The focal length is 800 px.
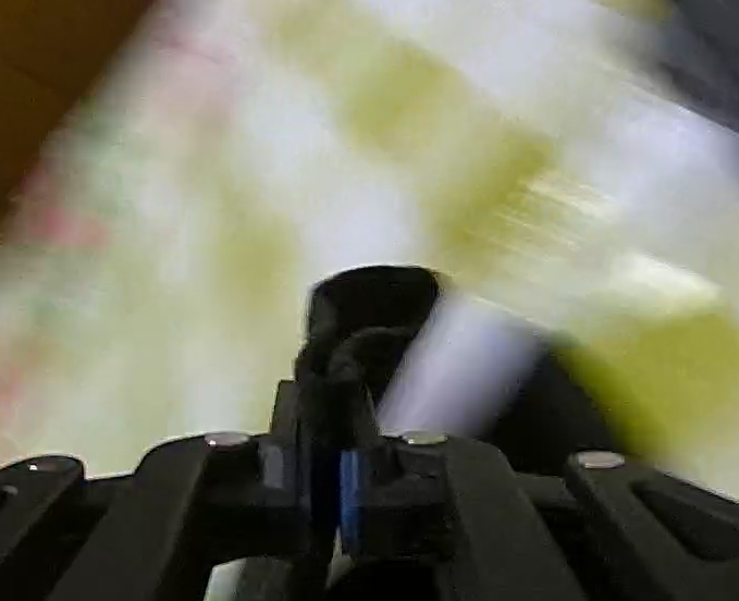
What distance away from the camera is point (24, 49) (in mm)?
2219

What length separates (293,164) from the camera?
415 mm

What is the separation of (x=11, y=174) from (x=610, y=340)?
8.351 feet

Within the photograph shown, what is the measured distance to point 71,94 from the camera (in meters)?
2.317

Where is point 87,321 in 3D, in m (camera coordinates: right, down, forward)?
(-0.218, 0.019, 0.619)

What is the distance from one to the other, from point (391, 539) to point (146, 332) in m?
0.422

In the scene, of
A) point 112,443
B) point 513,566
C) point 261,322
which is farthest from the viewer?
point 112,443

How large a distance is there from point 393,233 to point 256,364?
3.44 inches

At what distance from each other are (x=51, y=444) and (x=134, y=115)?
505mm

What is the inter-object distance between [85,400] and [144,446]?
0.139 metres

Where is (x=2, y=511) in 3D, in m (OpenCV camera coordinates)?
(-0.038, 0.023, 0.079)

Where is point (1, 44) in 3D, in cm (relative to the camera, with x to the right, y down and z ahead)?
(-108.8, -74.6, 219.8)

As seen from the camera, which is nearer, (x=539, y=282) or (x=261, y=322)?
(x=539, y=282)

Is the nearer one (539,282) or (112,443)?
(539,282)

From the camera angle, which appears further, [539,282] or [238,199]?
[238,199]

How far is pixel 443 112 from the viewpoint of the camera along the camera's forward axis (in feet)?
1.061

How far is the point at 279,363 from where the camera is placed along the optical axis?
337 mm

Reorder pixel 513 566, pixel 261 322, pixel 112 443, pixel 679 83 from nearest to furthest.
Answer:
pixel 513 566, pixel 679 83, pixel 261 322, pixel 112 443

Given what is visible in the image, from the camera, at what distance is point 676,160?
0.715ft

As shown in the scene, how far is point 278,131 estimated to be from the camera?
45.2 cm

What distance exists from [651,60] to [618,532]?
0.653ft

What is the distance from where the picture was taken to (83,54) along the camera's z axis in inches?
89.11

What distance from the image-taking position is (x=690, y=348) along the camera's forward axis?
186mm
